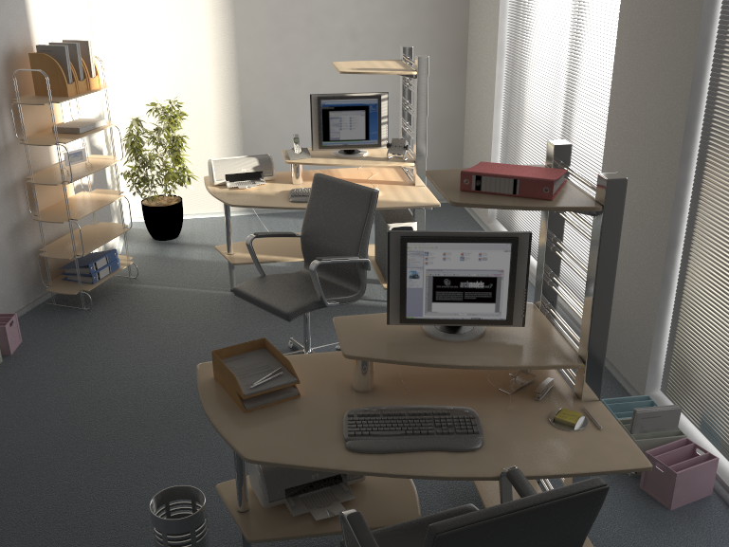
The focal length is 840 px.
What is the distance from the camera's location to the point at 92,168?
557cm

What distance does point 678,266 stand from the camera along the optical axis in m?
4.17

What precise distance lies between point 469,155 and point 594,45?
2.51 meters

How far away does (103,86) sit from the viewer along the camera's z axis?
18.2 feet

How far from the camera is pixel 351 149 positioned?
18.8 ft

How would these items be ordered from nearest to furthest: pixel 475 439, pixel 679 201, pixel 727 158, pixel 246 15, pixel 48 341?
pixel 475 439 < pixel 727 158 < pixel 679 201 < pixel 48 341 < pixel 246 15

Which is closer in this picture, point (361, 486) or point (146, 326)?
point (361, 486)

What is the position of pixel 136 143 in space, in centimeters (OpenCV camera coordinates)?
(-175, -100, 646)

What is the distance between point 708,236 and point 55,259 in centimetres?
413

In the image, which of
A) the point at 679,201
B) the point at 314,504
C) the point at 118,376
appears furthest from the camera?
the point at 118,376

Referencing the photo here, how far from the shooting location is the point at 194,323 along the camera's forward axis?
538cm

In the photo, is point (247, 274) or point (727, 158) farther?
point (247, 274)

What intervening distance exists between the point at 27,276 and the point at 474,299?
142 inches

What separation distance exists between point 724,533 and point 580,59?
2.87m

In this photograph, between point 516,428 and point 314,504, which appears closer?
point 516,428

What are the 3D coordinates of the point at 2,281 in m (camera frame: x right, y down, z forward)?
(-2.33, 0.05, 5.35)

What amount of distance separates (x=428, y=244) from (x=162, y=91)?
179 inches

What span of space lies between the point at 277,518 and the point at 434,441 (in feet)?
2.49

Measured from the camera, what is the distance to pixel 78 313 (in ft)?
18.2

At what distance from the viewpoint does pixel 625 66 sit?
443 cm

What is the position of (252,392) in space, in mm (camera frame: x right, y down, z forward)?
(-402, 429, 2998)

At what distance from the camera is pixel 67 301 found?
571 centimetres

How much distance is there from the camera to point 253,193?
5498 mm
